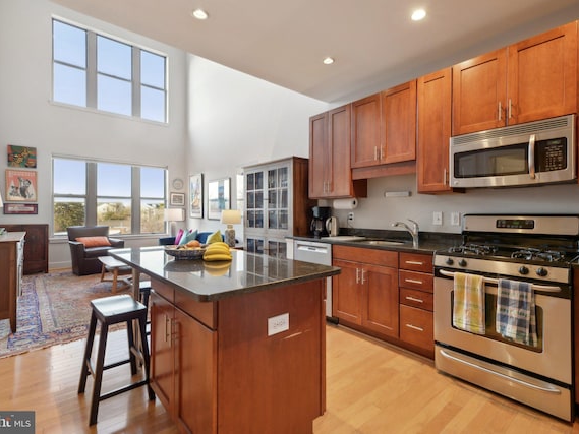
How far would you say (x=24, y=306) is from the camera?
3889mm

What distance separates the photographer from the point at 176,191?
316 inches

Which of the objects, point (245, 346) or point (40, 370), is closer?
point (245, 346)

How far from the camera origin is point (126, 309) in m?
1.90

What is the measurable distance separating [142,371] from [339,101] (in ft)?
11.6

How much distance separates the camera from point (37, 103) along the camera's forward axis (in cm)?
625

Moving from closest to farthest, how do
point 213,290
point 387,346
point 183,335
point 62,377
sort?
point 213,290 < point 183,335 < point 62,377 < point 387,346

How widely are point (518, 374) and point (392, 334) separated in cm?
94

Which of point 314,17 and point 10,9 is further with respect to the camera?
point 10,9

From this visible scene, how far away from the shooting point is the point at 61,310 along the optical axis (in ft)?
12.3

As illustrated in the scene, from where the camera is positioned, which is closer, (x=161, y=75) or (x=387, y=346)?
(x=387, y=346)

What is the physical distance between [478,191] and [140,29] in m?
3.18

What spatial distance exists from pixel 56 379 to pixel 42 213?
5.42 meters

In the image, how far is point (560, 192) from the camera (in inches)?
91.4

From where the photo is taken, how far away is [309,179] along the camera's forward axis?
3892 millimetres

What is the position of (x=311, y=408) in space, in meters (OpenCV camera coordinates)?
(0.12, 1.00, 1.63)

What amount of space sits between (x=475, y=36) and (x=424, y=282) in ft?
6.92

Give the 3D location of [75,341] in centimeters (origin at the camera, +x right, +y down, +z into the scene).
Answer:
(-198, 115, 289)

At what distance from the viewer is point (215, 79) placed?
696cm

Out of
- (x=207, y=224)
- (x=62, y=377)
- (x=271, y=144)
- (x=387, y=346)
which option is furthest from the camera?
(x=207, y=224)

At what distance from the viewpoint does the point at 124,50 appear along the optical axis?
7449mm

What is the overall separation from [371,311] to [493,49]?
2542 mm

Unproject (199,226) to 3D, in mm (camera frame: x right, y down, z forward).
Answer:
(-2200, 225, 7641)
